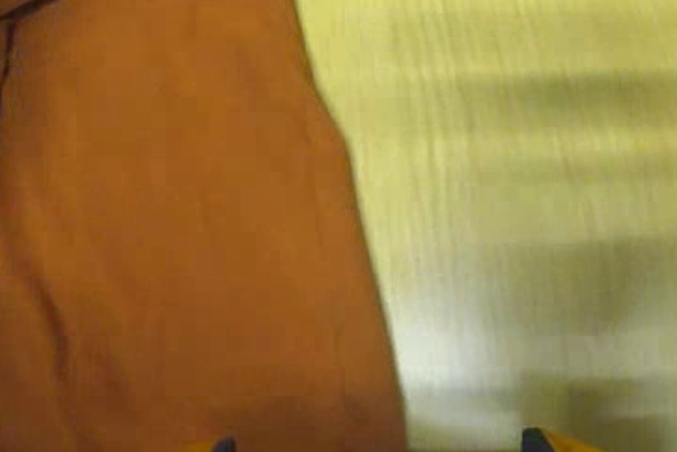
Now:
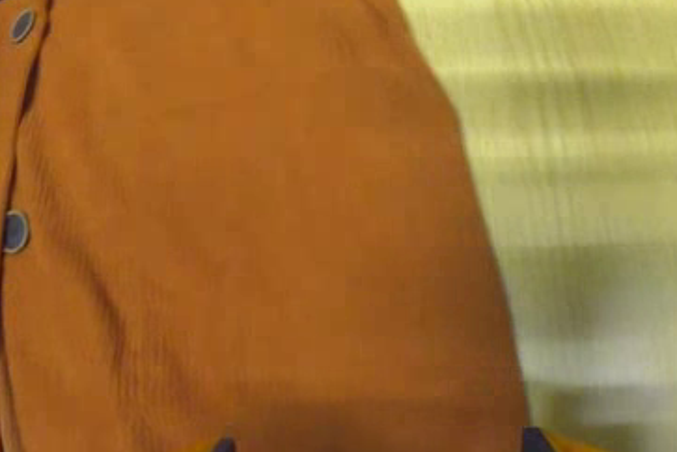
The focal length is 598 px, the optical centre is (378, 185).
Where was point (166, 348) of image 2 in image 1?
[103, 356]
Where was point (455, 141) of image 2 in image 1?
[346, 165]
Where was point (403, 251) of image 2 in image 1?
[296, 270]
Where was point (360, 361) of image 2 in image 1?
[259, 369]
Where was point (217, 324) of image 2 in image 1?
[142, 334]
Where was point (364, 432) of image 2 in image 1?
[263, 433]
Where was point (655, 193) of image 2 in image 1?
[538, 211]
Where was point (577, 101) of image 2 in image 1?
[464, 124]
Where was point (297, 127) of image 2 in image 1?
[209, 157]
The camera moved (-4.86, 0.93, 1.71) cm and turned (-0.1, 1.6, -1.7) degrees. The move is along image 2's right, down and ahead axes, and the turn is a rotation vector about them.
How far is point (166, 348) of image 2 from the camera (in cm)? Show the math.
In image 1: (103, 356)
Lens distortion: too large to triangulate
Estimated depth: about 21.6 cm
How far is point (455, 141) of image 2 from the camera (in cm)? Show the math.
In image 1: (346, 165)
Lens distortion: too large to triangulate
Estimated depth: about 22.4 cm
